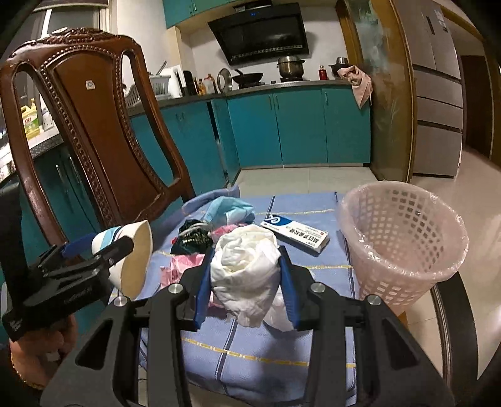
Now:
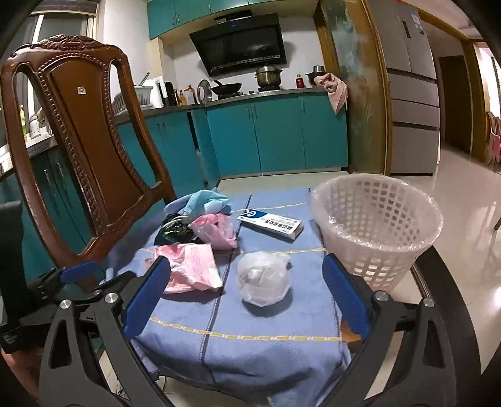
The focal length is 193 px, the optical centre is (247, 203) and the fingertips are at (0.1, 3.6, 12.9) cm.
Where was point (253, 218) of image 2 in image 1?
[277, 226]
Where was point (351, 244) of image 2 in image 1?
[378, 266]
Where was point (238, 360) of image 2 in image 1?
[254, 380]
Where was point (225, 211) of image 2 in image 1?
[248, 219]
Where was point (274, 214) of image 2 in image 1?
[300, 223]
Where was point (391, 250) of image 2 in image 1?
[417, 276]
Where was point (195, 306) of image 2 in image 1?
[213, 322]
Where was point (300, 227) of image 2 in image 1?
[326, 239]
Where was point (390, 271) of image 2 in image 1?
[412, 293]
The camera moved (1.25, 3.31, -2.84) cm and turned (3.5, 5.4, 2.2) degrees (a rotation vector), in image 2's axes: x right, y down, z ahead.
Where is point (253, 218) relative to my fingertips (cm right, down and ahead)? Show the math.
In image 1: (277, 226)
Lens distortion: small
With the camera's turn undone = (277, 226) rotated by (-3.5, -5.4, -2.2) degrees = (260, 237)
Shift in y = 237 - 218 = 19 px
Pixels from centre = 237 - 203 = 34 px
Depth = (focal length · move down - pixels from centre · move ahead) / shift = (193 · 3.31 - 34 · (-2.84)) / 19 = (638.83 - (-96.56)) / 19 = 735.39 / 19 = 38.7 cm
Right of the camera = (x - centre x) · depth / focal length = (253 - 247) · 38.7 / 193 = 1.2 cm
Down from the camera = (y - centre y) · depth / focal length = (218 - 203) · 38.7 / 193 = 3.0 cm
From the fingertips = (right, down, depth) - fingertips = (1.2, 3.0, 38.7) - (0.1, 3.6, 12.9) = (1.1, -0.6, 25.8) cm
Between the fingers? no
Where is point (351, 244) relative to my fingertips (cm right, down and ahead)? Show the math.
In image 1: (378, 266)
Lens distortion: too large to triangulate
Estimated depth ≈ 24.1 cm
Right of the camera ≈ 14.6 cm
Down from the camera ≈ 5.8 cm
From the fingertips = (right, down, depth) - fingertips = (14.6, 5.8, 24.1) - (0.1, 3.6, 12.9) = (14.5, 2.2, 11.2) cm
Between the fingers? no
